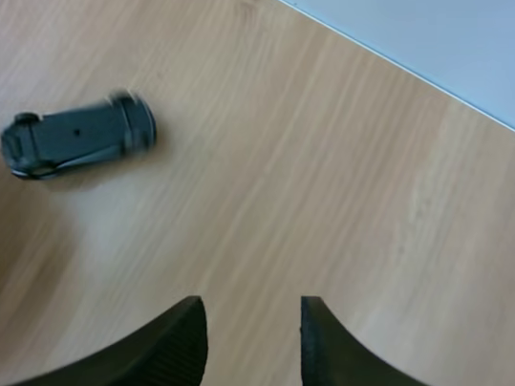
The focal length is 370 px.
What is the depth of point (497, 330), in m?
0.204
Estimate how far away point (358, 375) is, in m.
0.067
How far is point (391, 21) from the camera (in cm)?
21.8
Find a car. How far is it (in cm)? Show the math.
Location: (48, 145)
Endpoints: (2, 152), (154, 120)
Apparent span = √((154 − 2)² + (152 − 120)²) = 155 px
Actual span ≈ 7.1 cm
Distance = focal length × actual span ÷ apparent span = 370 × 7.1 ÷ 155 = 16.9 cm
